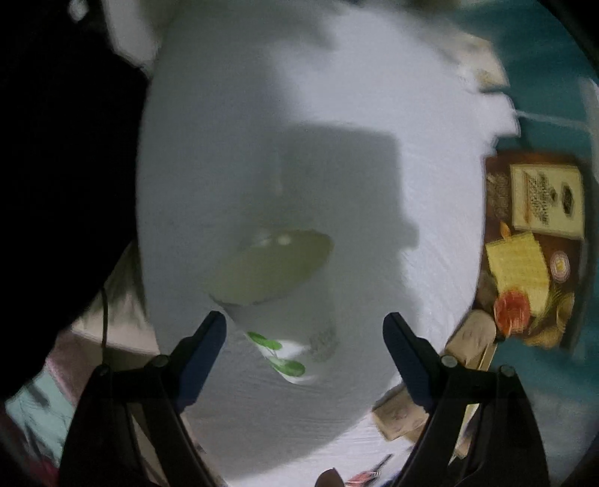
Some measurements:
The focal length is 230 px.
measured depth of the point at [232, 331]: 15.5 cm.
lens-to-point at [158, 164] distance: 11.7 cm.
lens-to-point at [248, 131] distance: 13.9 cm.
depth of the point at [300, 190]: 16.2 cm.
the point at [337, 312] distance from lens: 19.3 cm.
the point at [298, 165] camera depth: 15.8 cm.
the point at [362, 114] depth estimate: 17.5 cm.
